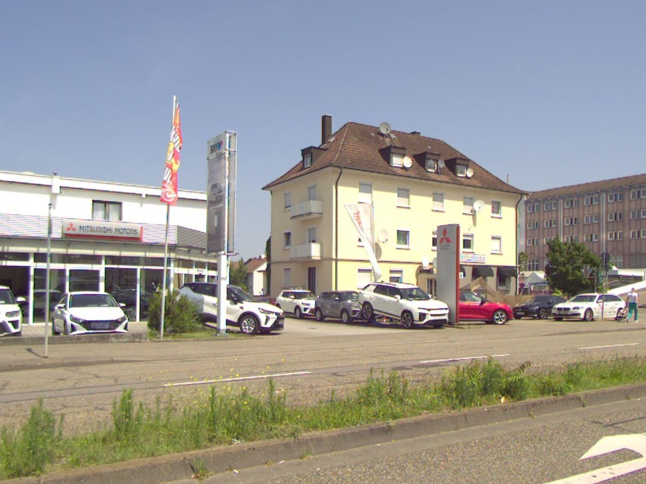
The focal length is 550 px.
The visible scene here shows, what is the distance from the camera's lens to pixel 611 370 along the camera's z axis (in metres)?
7.81

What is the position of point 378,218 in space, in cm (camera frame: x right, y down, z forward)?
(387, -159, 3872)

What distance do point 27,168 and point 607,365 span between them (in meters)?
26.6

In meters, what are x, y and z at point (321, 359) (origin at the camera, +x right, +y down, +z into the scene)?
(-0.05, 2.39, 11.44)

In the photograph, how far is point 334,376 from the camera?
364 inches

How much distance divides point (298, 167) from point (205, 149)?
22628 millimetres

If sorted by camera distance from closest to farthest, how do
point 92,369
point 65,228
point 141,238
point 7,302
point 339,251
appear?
point 92,369, point 7,302, point 65,228, point 141,238, point 339,251

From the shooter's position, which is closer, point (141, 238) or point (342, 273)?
point (141, 238)

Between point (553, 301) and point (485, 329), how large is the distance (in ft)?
40.2

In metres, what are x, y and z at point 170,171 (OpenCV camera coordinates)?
(-4.50, -1.99, 15.96)

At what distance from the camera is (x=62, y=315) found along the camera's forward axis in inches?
594

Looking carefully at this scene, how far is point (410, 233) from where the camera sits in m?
40.3

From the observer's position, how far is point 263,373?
30.7 ft

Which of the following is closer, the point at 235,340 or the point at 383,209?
the point at 235,340

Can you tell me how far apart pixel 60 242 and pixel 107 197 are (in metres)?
6.55

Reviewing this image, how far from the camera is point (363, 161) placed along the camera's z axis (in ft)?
127

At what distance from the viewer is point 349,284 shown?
37.0 metres

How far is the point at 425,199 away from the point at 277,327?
2389 cm

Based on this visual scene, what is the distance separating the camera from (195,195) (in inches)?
1230

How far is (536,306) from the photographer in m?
32.1

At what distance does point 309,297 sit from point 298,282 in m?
7.80

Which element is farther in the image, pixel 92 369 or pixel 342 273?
pixel 342 273

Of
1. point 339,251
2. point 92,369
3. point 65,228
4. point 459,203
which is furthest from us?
point 459,203
